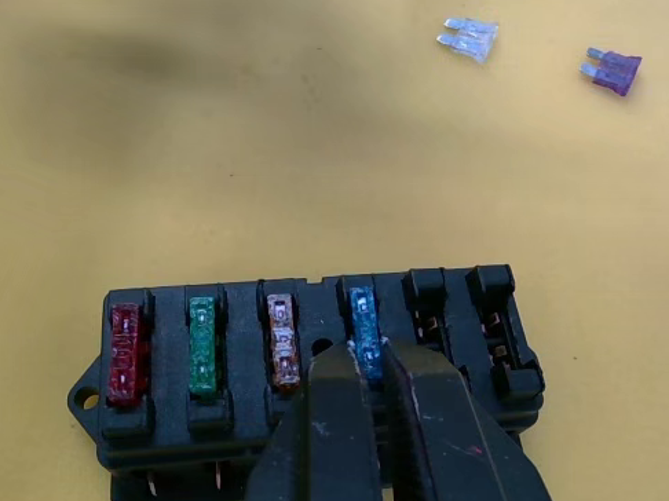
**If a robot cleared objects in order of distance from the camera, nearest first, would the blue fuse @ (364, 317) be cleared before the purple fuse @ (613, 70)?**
Yes

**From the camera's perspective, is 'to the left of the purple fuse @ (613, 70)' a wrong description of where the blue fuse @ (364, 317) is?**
No

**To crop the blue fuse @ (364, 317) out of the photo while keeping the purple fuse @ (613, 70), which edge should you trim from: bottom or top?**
Bottom

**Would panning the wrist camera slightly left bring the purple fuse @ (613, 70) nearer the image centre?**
No

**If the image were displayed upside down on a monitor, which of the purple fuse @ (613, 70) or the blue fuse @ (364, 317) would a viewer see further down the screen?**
The purple fuse

